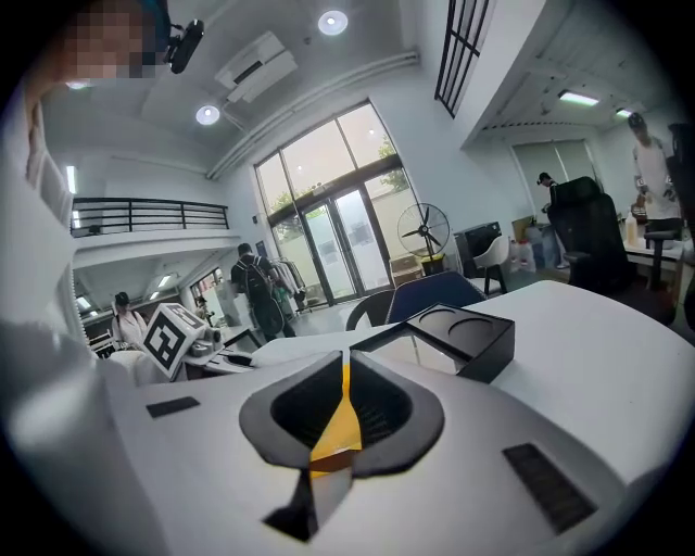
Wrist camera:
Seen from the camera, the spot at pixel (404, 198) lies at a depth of 124.0 in.
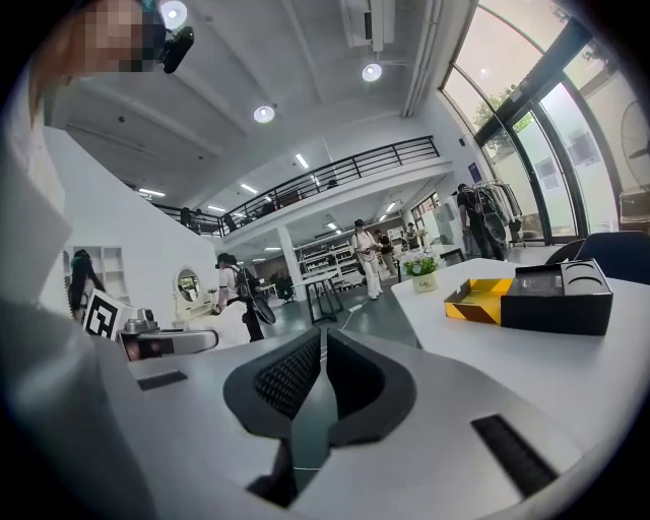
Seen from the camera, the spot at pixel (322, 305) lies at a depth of 133.5 in.
